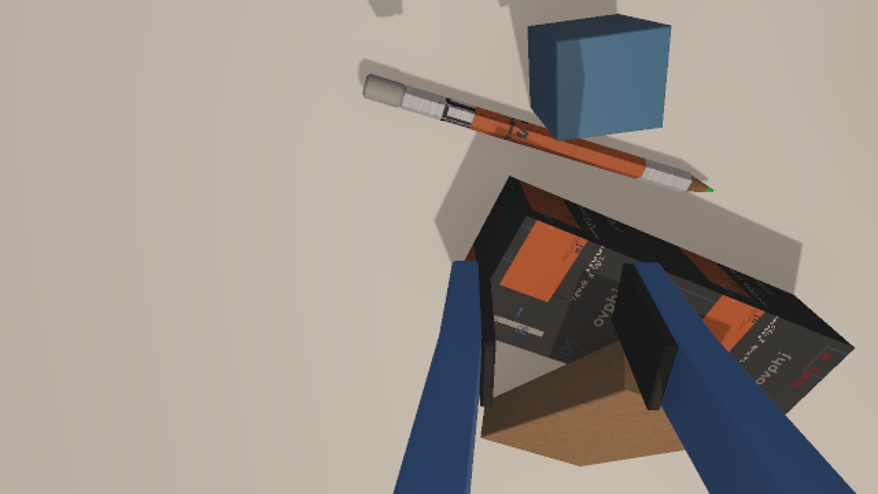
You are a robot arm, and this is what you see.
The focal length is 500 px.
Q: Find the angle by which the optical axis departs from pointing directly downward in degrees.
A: 29°.
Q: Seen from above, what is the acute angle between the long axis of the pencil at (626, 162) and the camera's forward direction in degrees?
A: 70°.
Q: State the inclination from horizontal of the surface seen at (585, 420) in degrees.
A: 31°.
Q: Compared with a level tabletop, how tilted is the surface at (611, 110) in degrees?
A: 0°.
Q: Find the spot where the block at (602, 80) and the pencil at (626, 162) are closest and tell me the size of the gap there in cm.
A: 0.4 centimeters.
